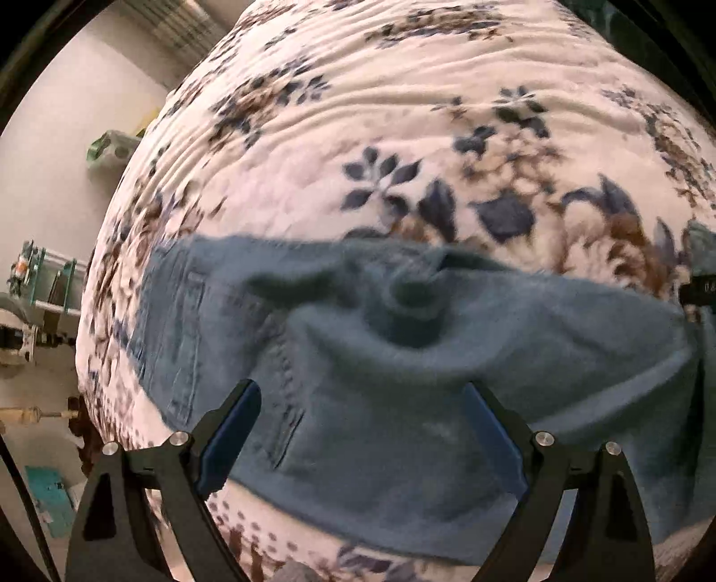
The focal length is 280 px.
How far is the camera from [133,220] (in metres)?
0.37

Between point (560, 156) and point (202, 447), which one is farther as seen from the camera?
point (560, 156)

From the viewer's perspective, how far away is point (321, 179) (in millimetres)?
228

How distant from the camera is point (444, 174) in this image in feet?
0.62

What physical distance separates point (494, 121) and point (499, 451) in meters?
0.25

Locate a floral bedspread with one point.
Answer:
(381, 112)

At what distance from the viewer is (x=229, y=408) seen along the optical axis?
0.09 meters

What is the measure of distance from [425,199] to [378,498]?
0.713 feet

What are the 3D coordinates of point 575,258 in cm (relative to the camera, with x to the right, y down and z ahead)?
(15.2, -3.4, 14.9)

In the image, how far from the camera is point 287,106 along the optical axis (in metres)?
0.28

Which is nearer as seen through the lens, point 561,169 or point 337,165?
point 561,169

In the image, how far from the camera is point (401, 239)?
0.624 ft

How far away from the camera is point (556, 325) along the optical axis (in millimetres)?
134

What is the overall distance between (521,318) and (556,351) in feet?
0.10

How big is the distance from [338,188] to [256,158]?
138mm

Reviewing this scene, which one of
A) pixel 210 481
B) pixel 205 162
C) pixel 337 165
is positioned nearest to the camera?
pixel 210 481

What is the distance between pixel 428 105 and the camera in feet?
0.68

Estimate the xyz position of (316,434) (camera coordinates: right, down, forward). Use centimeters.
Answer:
(-3.0, 8.6, 17.0)
